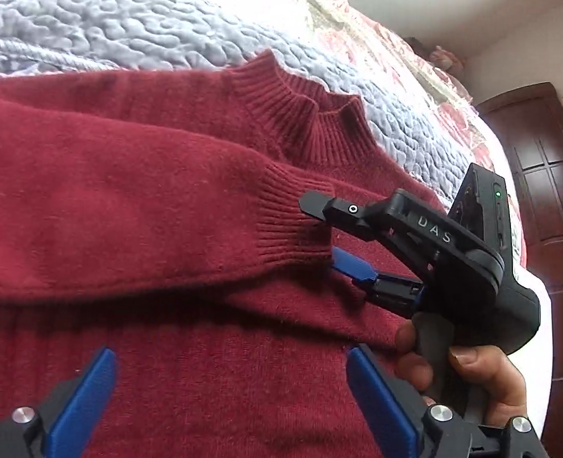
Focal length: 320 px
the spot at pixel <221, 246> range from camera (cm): 22.0
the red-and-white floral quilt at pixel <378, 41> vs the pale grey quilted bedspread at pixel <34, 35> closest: pale grey quilted bedspread
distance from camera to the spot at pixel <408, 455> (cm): 6.3
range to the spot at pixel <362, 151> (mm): 320
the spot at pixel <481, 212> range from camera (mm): 180
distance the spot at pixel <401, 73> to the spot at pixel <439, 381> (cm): 114.0
